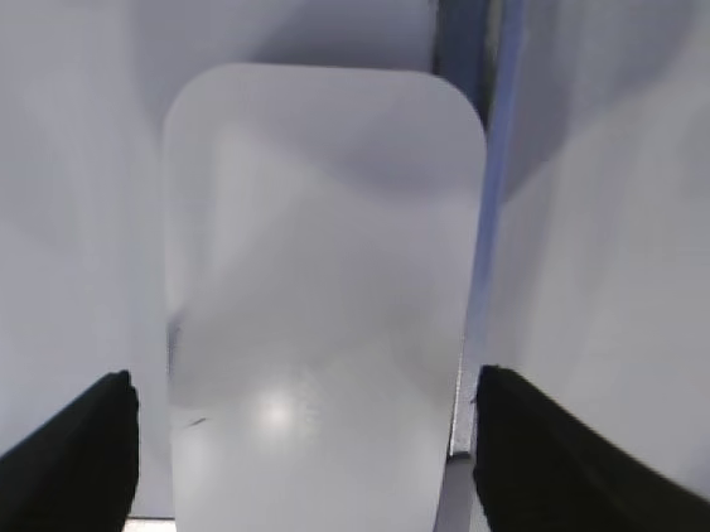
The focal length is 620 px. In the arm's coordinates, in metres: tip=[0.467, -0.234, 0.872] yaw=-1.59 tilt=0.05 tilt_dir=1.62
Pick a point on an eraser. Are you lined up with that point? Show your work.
Eraser: pixel (318, 328)
Spot straight below the gripper: (305, 376)
Gap right in the image ~ 0.003 m
Gap up in the image ~ 0.011 m
Image right, in the arm's axes = (cos(yaw), sin(yaw)) = (cos(-1.59), sin(-1.59)) = (-0.019, -1.000)
Image up, in the arm's axes = (-sin(yaw), cos(yaw)) = (1.000, -0.019)
Move = gap right * image right + gap up * image up = 0.003 * (-0.019, -1.000) + 0.011 * (1.000, -0.019) = (0.011, -0.003) m
Target = tip + move = (0.467, -0.234) + (0.011, -0.003) = (0.478, -0.237) m
Length of the move = sqrt(0.011**2 + (-0.003)**2) = 0.011 m
Lined up (within 0.02 m)? 0.011 < 0.02, so yes
